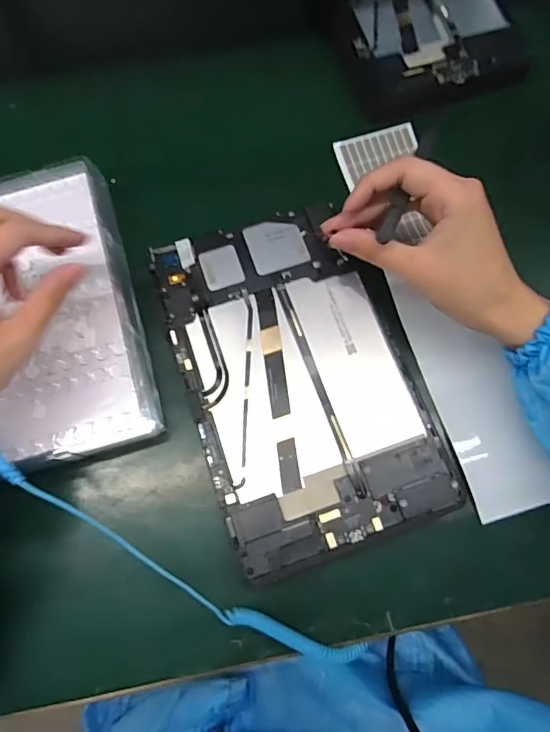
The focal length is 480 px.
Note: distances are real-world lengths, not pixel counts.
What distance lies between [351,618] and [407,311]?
0.251 metres

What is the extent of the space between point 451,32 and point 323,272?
272 millimetres

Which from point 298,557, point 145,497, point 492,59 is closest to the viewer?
point 298,557

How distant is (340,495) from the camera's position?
30.7cm

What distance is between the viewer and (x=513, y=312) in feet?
0.968

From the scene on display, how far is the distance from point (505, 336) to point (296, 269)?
0.149 m

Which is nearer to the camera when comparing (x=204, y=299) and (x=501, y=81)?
(x=204, y=299)

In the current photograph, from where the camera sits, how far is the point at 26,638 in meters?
0.322

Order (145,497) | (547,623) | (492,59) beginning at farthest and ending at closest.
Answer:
1. (547,623)
2. (492,59)
3. (145,497)

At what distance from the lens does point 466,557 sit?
1.052 ft

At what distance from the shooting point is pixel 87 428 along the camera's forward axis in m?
0.317

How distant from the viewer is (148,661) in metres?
0.315

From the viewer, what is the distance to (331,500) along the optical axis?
307mm

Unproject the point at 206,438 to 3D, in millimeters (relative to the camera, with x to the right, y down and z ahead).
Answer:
(-46, 48, 321)

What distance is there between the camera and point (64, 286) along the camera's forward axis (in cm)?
28.8

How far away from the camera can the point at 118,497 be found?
0.332 metres

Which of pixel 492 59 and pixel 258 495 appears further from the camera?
pixel 492 59

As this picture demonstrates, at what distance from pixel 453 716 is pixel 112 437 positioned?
27.0cm

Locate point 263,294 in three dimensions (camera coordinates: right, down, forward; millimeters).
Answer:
(-8, -53, 348)

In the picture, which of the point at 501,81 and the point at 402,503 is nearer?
the point at 402,503

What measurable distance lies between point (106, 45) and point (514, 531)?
637mm

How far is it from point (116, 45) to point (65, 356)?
0.425m

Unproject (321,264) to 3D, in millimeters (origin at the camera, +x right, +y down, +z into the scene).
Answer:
(34, -75, 354)
